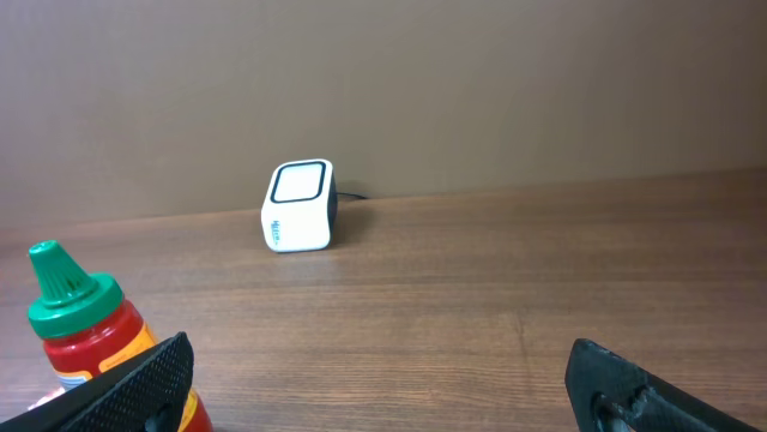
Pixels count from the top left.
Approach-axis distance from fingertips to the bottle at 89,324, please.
Around 0.078 metres to go.
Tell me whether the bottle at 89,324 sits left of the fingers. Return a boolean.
True
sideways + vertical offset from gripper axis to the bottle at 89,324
It's 0.144 metres to the left and 0.057 metres down.
